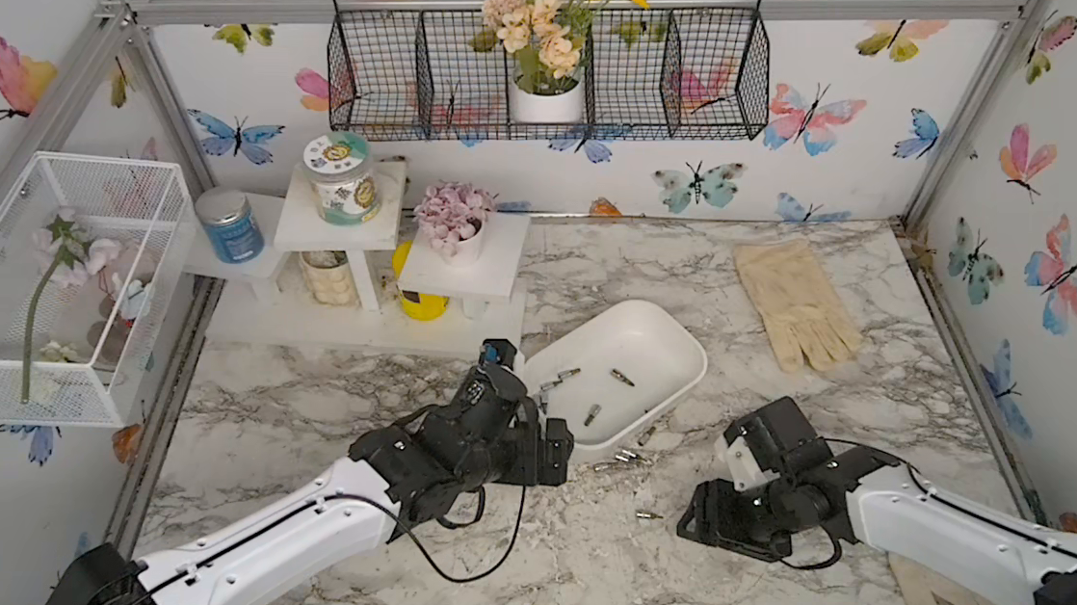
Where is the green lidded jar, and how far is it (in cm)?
(346, 186), 85.9 cm
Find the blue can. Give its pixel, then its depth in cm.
(234, 232), 92.1 cm
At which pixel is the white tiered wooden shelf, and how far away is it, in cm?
(376, 287), 107.0 cm
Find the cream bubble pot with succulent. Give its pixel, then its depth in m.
(328, 275), 1.052 m
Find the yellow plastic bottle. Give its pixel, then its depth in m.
(421, 307), 1.052 m
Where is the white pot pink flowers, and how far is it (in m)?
(454, 215), 0.885 m
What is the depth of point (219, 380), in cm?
104.2
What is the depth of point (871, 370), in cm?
105.0
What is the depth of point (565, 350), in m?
1.008
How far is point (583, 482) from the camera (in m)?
0.942
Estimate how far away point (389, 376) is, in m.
1.045
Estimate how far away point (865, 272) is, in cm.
116.7
